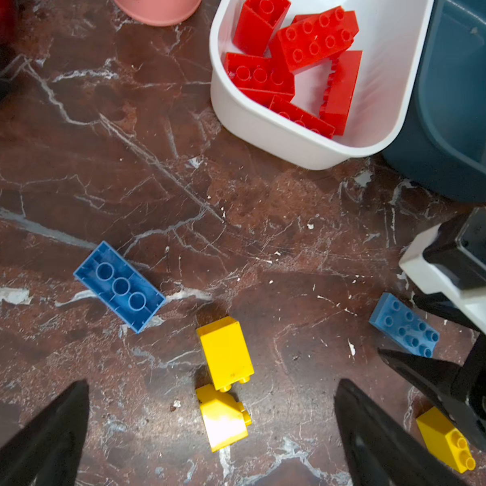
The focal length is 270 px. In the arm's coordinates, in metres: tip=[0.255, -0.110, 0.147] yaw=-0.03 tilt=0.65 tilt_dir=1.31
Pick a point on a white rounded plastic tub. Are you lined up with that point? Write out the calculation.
White rounded plastic tub: pixel (392, 21)
Going straight down, the gripper lands at: (178, 334)
Error right in the image: about 0.202 m
Error up in the image: about 0.279 m
Image right, in the arm's axes = (cos(yaw), sin(yaw)) = (cos(-0.03), sin(-0.03)) = (1.000, -0.030)
Image up, in the arm's axes = (-sin(yaw), cos(yaw)) = (0.030, 1.000)
Move = error right * image right + error up * image up = 0.202 * (1.000, -0.030) + 0.279 * (0.030, 1.000) = (0.210, 0.273) m
Target = tip + move = (0.255, -0.110) + (0.210, 0.273) = (0.465, 0.163) m
Length of the move = sqrt(0.210^2 + 0.273^2) = 0.344 m
Lined up (within 0.02 m)? 0.344 >= 0.02, so no
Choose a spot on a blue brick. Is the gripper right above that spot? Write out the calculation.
Blue brick: pixel (105, 272)
Going straight down, the gripper lands at: (178, 334)
Error right in the image: about -0.057 m
Error up in the image: about 0.047 m
Image right, in the arm's axes = (cos(yaw), sin(yaw)) = (cos(-0.03), sin(-0.03)) = (1.000, -0.030)
Image up, in the arm's axes = (-sin(yaw), cos(yaw)) = (0.030, 1.000)
Move = error right * image right + error up * image up = -0.057 * (1.000, -0.030) + 0.047 * (0.030, 1.000) = (-0.056, 0.049) m
Target = tip + move = (0.255, -0.110) + (-0.056, 0.049) = (0.199, -0.061) m
Length of the move = sqrt((-0.056)^2 + 0.049^2) = 0.074 m
Lined up (within 0.02 m)? 0.074 >= 0.02, so no
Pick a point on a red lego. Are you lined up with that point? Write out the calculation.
Red lego: pixel (254, 22)
Going straight down, the gripper lands at: (178, 334)
Error right in the image: about 0.056 m
Error up in the image: about 0.246 m
Image right, in the arm's axes = (cos(yaw), sin(yaw)) = (cos(-0.03), sin(-0.03)) = (1.000, -0.030)
Image up, in the arm's axes = (-sin(yaw), cos(yaw)) = (0.030, 1.000)
Move = error right * image right + error up * image up = 0.056 * (1.000, -0.030) + 0.246 * (0.030, 1.000) = (0.063, 0.244) m
Target = tip + move = (0.255, -0.110) + (0.063, 0.244) = (0.318, 0.134) m
Length of the move = sqrt(0.063^2 + 0.244^2) = 0.252 m
Lined up (within 0.02 m)? 0.252 >= 0.02, so no
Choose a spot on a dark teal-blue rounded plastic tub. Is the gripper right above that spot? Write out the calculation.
Dark teal-blue rounded plastic tub: pixel (484, 144)
Going straight down, the gripper lands at: (178, 334)
Error right in the image: about 0.335 m
Error up in the image: about 0.185 m
Image right, in the arm's axes = (cos(yaw), sin(yaw)) = (cos(-0.03), sin(-0.03)) = (1.000, -0.030)
Image up, in the arm's axes = (-sin(yaw), cos(yaw)) = (0.030, 1.000)
Move = error right * image right + error up * image up = 0.335 * (1.000, -0.030) + 0.185 * (0.030, 1.000) = (0.341, 0.175) m
Target = tip + move = (0.255, -0.110) + (0.341, 0.175) = (0.596, 0.065) m
Length of the move = sqrt(0.341^2 + 0.175^2) = 0.383 m
Lined up (within 0.02 m)? 0.383 >= 0.02, so no
